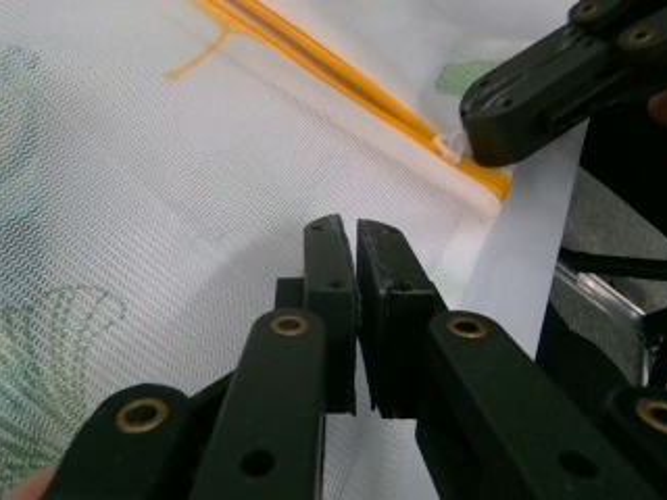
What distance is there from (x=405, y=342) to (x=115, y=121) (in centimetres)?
8.6

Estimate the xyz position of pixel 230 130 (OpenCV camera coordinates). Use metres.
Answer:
(-0.028, -0.032, 0.121)

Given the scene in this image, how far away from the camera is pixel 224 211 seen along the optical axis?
0.358ft

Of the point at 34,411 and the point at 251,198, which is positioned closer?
the point at 34,411

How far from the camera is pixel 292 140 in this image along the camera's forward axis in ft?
0.42

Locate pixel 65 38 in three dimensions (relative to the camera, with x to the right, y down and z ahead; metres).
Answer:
(-0.068, -0.054, 0.110)

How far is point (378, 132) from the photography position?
145mm

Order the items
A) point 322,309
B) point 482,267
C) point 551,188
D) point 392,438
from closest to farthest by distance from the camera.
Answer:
point 322,309 → point 392,438 → point 482,267 → point 551,188

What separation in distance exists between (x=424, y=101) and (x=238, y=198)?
85 millimetres

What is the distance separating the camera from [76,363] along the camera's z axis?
0.263ft

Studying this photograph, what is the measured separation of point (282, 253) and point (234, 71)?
59 mm

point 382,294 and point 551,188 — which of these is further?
point 551,188

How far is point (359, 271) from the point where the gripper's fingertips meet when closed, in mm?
26

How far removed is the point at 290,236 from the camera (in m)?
0.12

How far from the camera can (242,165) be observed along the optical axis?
118 millimetres

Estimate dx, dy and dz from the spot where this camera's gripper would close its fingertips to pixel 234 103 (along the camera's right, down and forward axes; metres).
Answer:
(-0.030, -0.049, 0.012)

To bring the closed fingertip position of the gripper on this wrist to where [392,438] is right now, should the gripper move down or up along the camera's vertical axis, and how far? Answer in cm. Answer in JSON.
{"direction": "down", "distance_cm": 3.3}

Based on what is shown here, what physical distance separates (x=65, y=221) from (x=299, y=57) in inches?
3.55

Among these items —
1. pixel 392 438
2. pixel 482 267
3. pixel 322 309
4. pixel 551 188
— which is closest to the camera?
pixel 322 309

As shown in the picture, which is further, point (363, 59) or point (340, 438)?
point (363, 59)

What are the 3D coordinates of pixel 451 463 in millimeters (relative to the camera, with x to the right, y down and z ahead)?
(16, 29, 62)

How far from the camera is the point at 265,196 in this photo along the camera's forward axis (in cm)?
11.7

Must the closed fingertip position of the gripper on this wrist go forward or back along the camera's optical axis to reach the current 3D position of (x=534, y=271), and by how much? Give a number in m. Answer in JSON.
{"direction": "forward", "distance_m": 0.037}

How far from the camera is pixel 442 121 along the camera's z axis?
0.529ft

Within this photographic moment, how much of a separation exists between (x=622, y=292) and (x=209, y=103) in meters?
1.20

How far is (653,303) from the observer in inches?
43.31

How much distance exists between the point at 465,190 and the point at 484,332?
0.299ft
